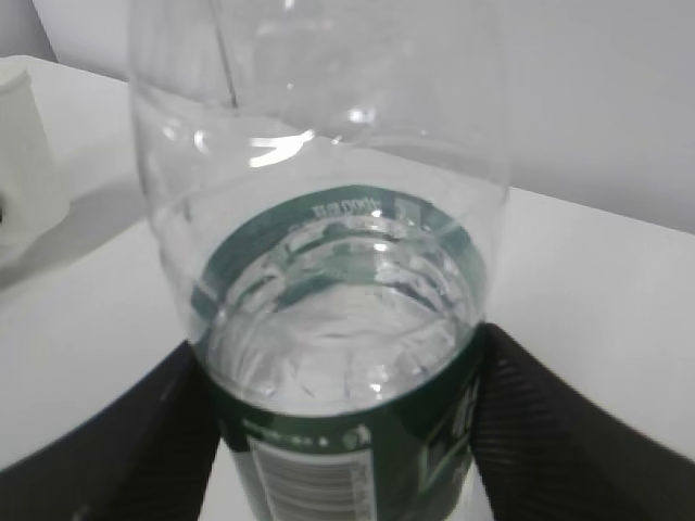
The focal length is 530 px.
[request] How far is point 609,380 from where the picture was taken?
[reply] About 9.7 inches.
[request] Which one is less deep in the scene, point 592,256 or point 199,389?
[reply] Point 199,389.
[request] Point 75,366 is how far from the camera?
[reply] About 11.1 inches.
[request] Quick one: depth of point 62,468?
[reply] About 2.7 inches.
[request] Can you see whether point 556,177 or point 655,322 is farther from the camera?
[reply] Point 556,177.
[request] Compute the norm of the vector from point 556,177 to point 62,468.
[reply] About 15.3 inches.
